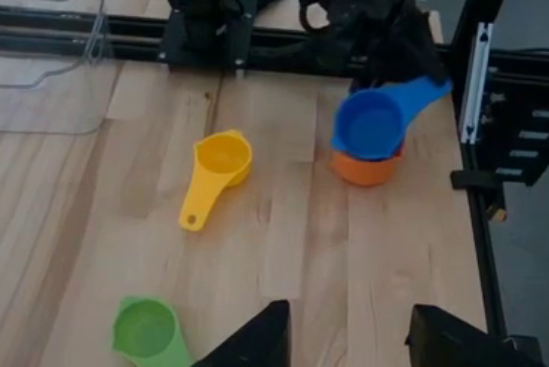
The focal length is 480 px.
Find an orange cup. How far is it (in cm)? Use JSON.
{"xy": [364, 173], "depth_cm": 57.3}
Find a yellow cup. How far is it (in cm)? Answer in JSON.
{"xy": [223, 150], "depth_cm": 58.4}
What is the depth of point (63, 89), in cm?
57.8
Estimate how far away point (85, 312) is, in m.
0.491
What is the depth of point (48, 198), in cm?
56.1
